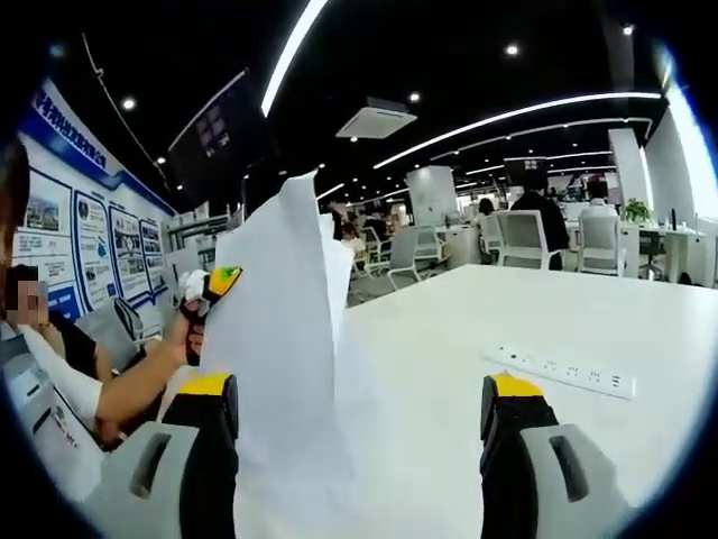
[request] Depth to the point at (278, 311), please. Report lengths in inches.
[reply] Approx. 8.3 inches.
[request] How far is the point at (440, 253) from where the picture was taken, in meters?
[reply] Approx. 3.290 meters.
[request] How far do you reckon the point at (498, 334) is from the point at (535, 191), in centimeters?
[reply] Approx. 168.3 centimeters.
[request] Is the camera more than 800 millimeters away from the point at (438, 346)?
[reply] No.
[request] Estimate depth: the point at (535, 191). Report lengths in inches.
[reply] Approx. 55.2 inches.
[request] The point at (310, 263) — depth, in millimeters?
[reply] Approx. 205 millimeters.
